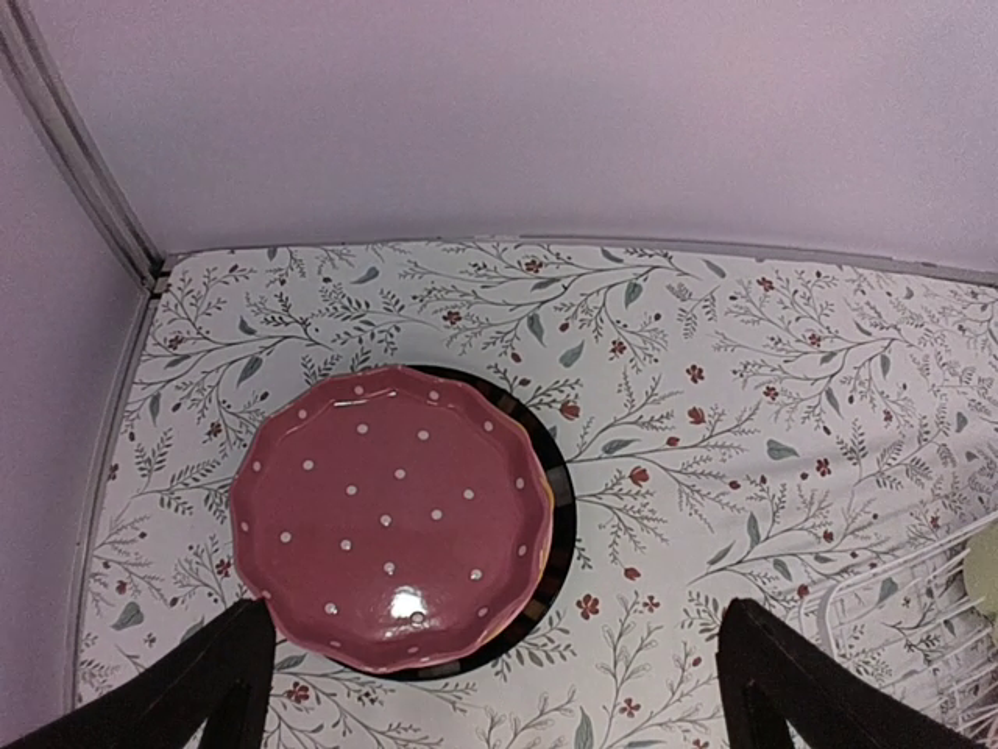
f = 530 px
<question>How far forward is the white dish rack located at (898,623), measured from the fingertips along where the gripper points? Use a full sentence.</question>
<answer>To be level with the white dish rack, the gripper must still advance 0.134 m.</answer>
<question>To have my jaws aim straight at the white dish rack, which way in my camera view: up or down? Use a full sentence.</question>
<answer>Judging by the wrist camera, the tool tip reaches alignment with the white dish rack by moving down.</answer>
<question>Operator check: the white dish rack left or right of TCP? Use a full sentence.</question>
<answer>Relative to the gripper, the white dish rack is on the right.</answer>
